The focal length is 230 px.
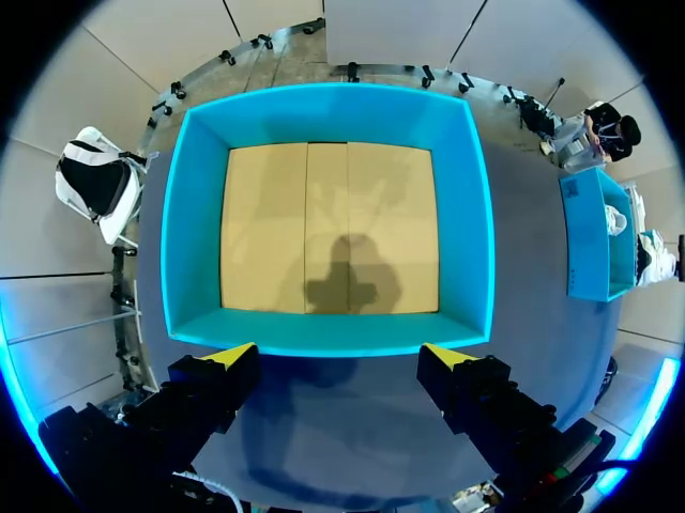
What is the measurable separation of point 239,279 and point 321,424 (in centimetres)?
30.5

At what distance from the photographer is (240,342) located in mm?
206

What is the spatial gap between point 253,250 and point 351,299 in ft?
0.56

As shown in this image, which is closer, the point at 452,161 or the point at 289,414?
the point at 452,161

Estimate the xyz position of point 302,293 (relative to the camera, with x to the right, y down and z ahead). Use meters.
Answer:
(-0.057, 0.047, 0.337)

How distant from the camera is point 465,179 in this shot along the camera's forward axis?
0.24 metres

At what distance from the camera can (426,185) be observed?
33.9 cm

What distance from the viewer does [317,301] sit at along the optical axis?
0.34 meters

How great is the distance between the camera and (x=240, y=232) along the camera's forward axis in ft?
1.10

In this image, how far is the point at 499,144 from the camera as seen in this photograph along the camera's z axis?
34.8 cm

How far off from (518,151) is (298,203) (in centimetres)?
49.8

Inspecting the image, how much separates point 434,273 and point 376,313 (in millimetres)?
112

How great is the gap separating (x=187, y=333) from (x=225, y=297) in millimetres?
134

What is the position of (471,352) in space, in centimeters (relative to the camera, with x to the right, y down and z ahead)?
(24.3, 16.7, 34.5)

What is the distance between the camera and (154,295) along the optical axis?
339 millimetres

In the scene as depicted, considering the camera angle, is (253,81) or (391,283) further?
(253,81)

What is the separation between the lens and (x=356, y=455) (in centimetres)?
34.4

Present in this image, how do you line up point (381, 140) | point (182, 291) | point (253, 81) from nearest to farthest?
1. point (182, 291)
2. point (381, 140)
3. point (253, 81)

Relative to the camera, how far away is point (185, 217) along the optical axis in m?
0.24

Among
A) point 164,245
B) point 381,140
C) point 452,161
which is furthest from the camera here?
point 381,140

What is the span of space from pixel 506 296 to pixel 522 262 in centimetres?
8.1

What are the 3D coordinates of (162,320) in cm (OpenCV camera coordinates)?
(-35.7, 11.7, 33.9)

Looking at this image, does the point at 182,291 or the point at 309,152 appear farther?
the point at 309,152
